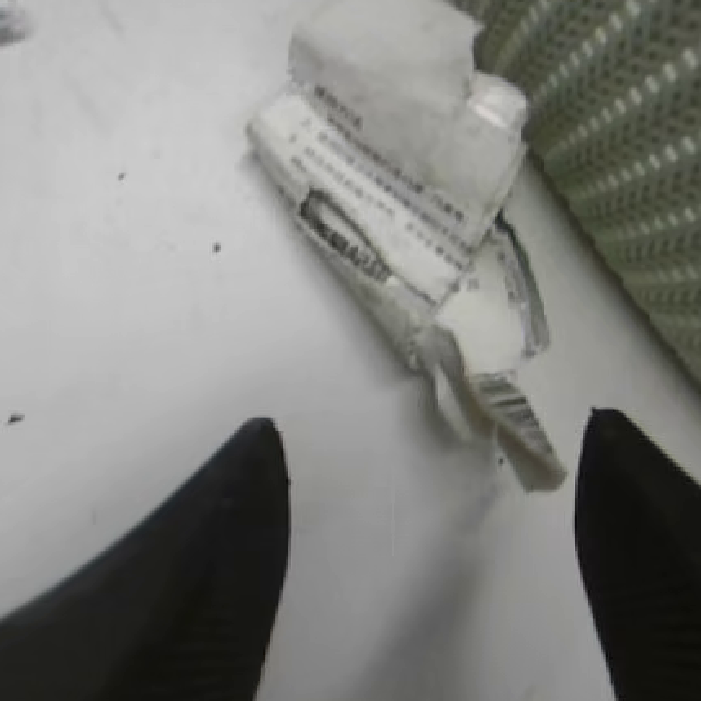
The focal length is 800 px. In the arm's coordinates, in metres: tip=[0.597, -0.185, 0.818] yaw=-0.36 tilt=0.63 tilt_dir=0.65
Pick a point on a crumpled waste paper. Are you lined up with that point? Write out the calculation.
Crumpled waste paper: at (402, 213)
Spot straight below the gripper: (362, 459)
Gap right in the picture ≈ 0.004 m
Gap up in the picture ≈ 0.046 m
Picture right, in the arm's axes = (cos(yaw), sin(yaw)) = (cos(-0.36), sin(-0.36)) = (0.936, -0.352)
Picture up, in the arm's axes = (-sin(yaw), cos(yaw)) = (0.352, 0.936)
Move = gap right × picture right + gap up × picture up = 0.004 × (0.936, -0.352) + 0.046 × (0.352, 0.936) = (0.020, 0.042) m
Target = tip + move = (0.597, -0.185) + (0.020, 0.042) = (0.617, -0.143) m
Distance to move = √(0.020² + 0.042²) = 0.047 m
Lined up (within 0.02 m)? 0.047 ≥ 0.02, so no
